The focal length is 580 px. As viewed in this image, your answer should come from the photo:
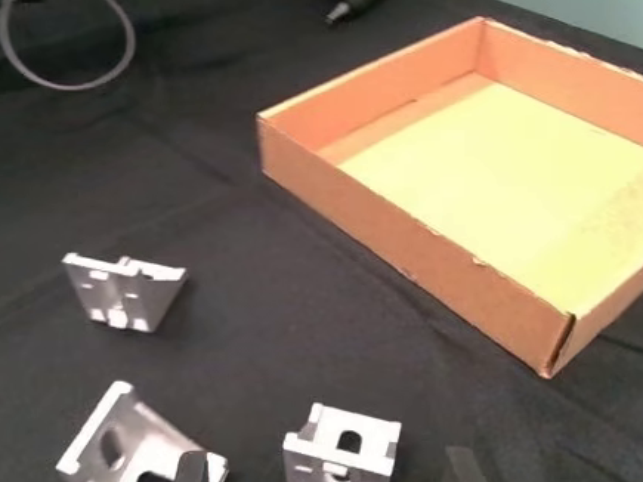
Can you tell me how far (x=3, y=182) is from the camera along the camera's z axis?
34.8 cm

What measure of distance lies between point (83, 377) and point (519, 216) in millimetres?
240

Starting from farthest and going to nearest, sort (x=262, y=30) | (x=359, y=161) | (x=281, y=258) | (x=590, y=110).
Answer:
1. (x=262, y=30)
2. (x=590, y=110)
3. (x=359, y=161)
4. (x=281, y=258)

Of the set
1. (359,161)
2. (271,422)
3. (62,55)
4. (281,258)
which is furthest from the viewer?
(62,55)

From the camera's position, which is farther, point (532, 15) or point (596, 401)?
point (532, 15)

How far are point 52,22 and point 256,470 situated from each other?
0.462m

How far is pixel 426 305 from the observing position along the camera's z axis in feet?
0.925

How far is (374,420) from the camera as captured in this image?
23.3 cm

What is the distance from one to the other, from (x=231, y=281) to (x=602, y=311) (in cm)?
16.8

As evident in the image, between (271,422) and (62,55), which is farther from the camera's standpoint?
(62,55)

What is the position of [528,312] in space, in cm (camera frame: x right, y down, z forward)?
(8.4, 2.9, 24.1)

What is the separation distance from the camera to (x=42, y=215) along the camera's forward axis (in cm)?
32.7

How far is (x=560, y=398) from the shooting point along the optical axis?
246 millimetres

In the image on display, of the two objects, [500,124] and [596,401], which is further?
[500,124]

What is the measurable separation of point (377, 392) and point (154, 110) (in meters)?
0.268

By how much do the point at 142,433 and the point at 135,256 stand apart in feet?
0.378

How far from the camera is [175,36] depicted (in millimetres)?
497

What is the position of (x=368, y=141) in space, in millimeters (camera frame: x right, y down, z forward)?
(30, -64, 381)

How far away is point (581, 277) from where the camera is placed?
11.65 inches

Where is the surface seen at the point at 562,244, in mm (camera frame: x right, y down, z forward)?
(125, 2, 312)

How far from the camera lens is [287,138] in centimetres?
32.0

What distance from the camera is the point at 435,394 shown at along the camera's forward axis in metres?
0.247

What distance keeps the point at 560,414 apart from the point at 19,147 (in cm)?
35.2
